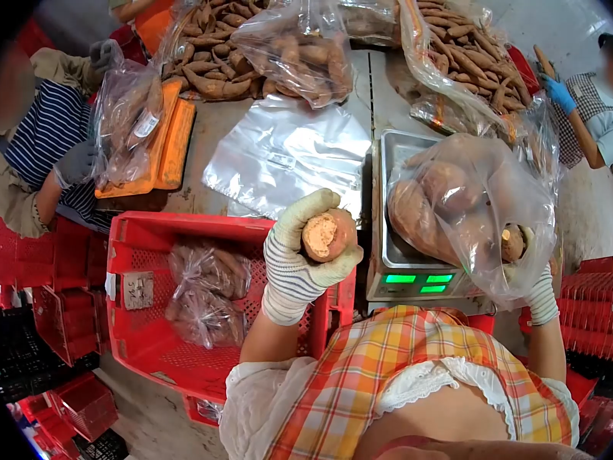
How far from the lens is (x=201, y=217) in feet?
1.482

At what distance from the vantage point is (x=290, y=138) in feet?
1.619

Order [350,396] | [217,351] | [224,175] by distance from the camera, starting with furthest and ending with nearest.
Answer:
[217,351] > [224,175] > [350,396]

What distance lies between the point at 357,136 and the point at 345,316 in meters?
0.390

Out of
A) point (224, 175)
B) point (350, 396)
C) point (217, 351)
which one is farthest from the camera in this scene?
point (217, 351)

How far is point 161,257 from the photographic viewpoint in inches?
26.94

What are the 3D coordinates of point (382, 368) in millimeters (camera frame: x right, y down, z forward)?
(77, 145, 206)

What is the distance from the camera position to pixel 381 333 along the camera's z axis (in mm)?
256

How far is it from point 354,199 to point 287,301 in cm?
31.5

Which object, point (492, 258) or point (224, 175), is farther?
point (224, 175)

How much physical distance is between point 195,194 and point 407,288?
0.497m

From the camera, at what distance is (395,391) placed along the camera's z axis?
0.572 ft

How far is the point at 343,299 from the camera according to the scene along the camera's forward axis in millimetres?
431

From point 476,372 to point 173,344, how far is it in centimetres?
77.5

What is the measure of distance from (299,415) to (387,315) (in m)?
0.232

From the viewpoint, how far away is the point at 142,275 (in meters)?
0.550

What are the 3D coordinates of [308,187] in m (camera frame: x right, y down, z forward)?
(0.005, -0.085, 0.463)

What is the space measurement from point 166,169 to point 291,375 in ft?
1.512

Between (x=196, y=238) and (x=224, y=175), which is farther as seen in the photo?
(x=196, y=238)

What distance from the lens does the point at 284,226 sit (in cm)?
20.1

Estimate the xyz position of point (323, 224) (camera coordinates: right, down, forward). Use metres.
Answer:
(0.014, -0.004, 0.195)

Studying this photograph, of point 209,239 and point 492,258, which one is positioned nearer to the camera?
point 492,258

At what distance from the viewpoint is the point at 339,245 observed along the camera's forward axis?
196mm
